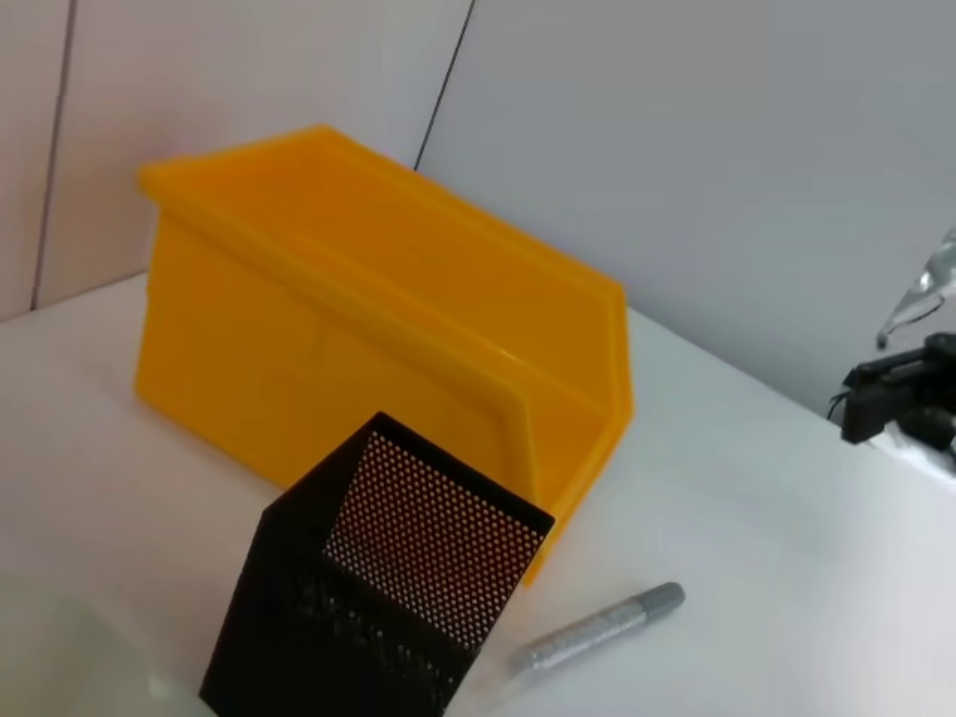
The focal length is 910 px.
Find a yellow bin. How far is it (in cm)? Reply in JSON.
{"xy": [330, 292], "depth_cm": 35.0}
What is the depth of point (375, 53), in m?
0.63
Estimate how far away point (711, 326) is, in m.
0.75
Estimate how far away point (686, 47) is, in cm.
68.3
